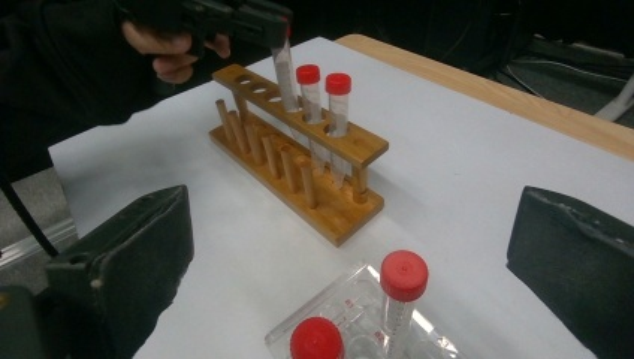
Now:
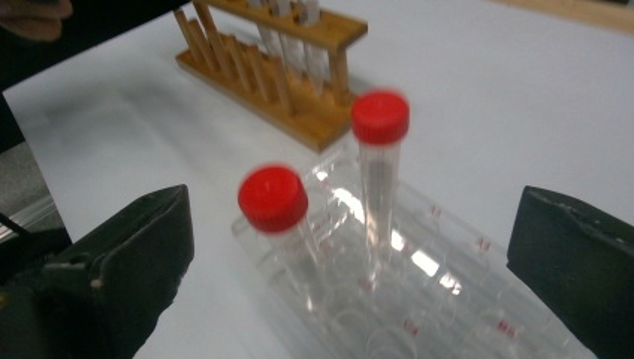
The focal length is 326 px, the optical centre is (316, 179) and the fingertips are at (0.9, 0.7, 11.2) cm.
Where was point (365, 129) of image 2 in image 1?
[391, 282]
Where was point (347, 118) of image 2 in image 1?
[363, 215]
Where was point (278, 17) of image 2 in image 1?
[310, 123]
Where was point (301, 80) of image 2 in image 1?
[323, 170]
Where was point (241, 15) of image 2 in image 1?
[277, 116]
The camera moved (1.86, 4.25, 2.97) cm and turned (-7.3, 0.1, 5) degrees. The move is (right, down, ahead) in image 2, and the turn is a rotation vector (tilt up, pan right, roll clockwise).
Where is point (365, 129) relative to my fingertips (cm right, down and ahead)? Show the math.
In image 1: (391, 282)
Lens distortion: small
Without the rotation = (391, 282) rotated by (7.3, -0.1, -5) degrees = (395, 231)
Disparity in y = 231 - 129 = 102 px
Pixels from centre = 231 - 179 = 52 px
Depth = (focal length × move down - pixels from centre × move ahead) / disparity = (326 × 4.25 - 52 × 2.97) / 102 = (1385.5 - 154.44) / 102 = 1231.06 / 102 = 12.1 cm
Right of the camera = (x - centre x) × depth / focal length = (365 - 316) × 12.1 / 326 = 1.8 cm
Down from the camera = (y - centre y) × depth / focal length = (129 - 179) × 12.1 / 326 = -1.9 cm
Offset = (right, down, depth) - fingertips = (1.8, -1.9, 12.1) - (0.9, 0.7, 11.2) = (0.9, -2.6, 0.9) cm
If I closed now, would that point be between the fingertips? no
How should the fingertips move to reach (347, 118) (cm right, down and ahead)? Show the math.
In image 1: (363, 215)
Lens distortion: small
Without the rotation = (363, 215) rotated by (7.3, -0.1, -5) degrees = (363, 169)
Disparity in y = 169 - 118 = 51 px
Pixels from centre = 169 - 179 = -10 px
Depth = (focal length × move down - pixels from centre × move ahead) / disparity = (326 × 4.25 - (-10) × 2.97) / 51 = (1385.5 - (-29.7)) / 51 = 1415.2 / 51 = 27.7 cm
Right of the camera = (x - centre x) × depth / focal length = (347 - 316) × 27.7 / 326 = 2.6 cm
Down from the camera = (y - centre y) × depth / focal length = (118 - 179) × 27.7 / 326 = -5.2 cm
Offset = (right, down, depth) - fingertips = (2.6, -5.2, 27.7) - (0.9, 0.7, 11.2) = (1.7, -5.9, 16.5) cm
If I closed now, would that point be between the fingertips? no
